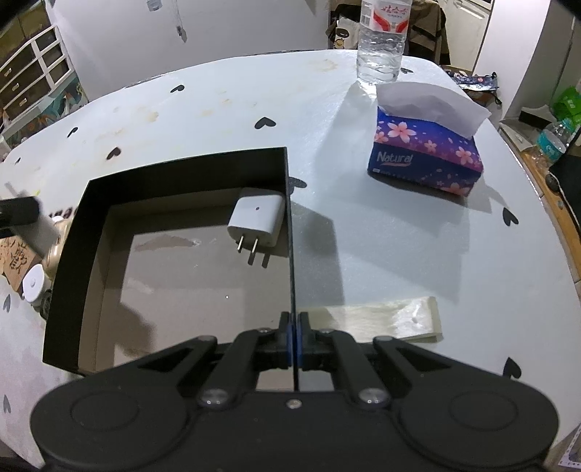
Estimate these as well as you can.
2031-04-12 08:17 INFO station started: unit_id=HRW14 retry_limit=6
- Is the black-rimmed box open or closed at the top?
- It is open at the top, so its inside can be seen.
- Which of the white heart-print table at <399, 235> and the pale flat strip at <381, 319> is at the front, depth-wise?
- Looks like the pale flat strip.
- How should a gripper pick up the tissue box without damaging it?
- Grip it gently by its sides so that the soft cardboard isn't crushed.
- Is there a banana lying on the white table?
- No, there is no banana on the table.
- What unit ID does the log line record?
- HRW14
